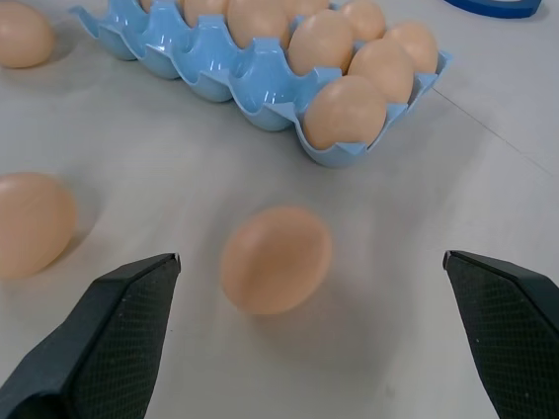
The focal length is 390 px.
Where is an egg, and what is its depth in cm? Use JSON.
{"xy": [277, 257], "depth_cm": 14.5}
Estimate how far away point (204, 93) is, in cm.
23.4
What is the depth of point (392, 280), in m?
0.179
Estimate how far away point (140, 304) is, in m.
0.077
